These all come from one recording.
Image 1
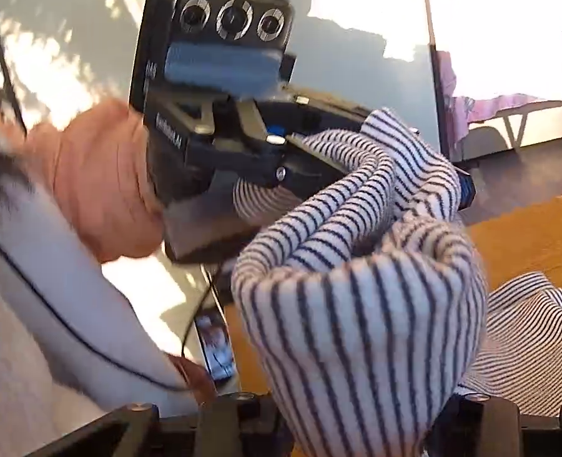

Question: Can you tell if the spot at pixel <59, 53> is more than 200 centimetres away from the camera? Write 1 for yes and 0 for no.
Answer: 0

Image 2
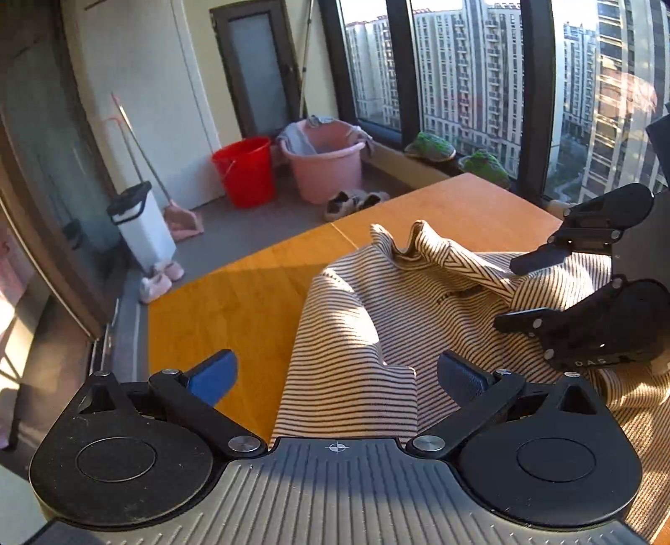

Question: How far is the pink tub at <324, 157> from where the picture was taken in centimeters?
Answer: 133 centimetres

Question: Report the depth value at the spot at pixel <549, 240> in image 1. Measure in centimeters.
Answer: 40 centimetres

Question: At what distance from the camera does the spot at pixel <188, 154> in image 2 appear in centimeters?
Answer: 158 centimetres

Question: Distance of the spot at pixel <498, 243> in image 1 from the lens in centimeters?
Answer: 41 centimetres

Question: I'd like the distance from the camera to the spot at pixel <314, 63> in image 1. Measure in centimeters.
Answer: 75 centimetres

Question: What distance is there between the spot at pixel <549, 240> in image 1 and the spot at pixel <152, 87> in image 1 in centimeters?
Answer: 38 centimetres

